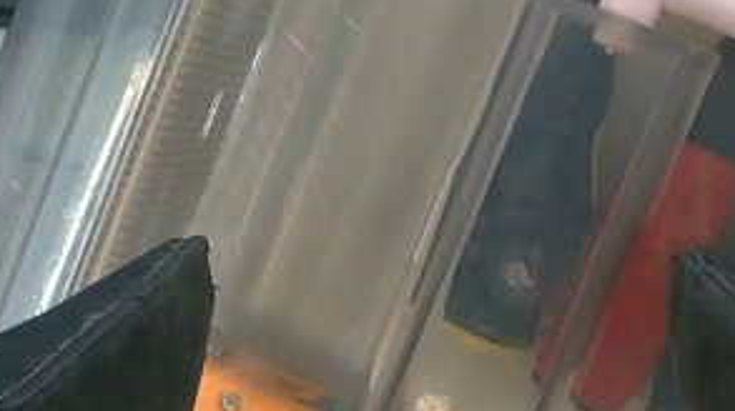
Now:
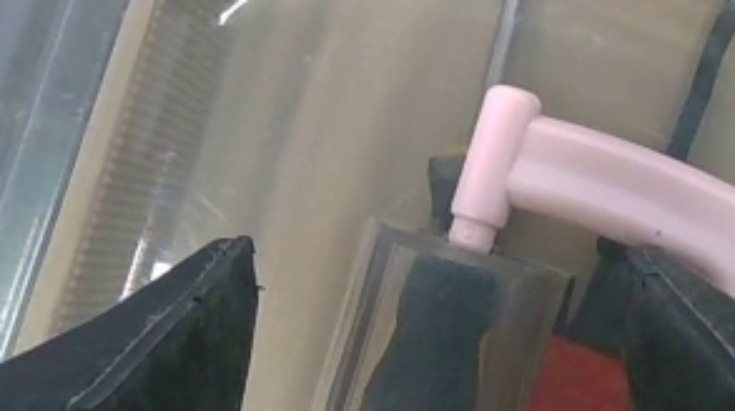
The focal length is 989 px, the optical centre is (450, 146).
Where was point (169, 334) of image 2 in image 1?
on the gripper
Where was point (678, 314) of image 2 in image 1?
on the gripper
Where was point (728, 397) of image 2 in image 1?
on the gripper
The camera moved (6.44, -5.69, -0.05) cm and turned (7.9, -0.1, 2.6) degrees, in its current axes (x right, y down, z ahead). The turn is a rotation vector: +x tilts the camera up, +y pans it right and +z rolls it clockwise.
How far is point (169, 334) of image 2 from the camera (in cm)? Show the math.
In image 1: it moves with the camera, so can't triangulate
Estimated depth ≈ 10.7 cm
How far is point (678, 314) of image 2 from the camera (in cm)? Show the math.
In image 1: it moves with the camera, so can't triangulate
Estimated depth ≈ 11.6 cm
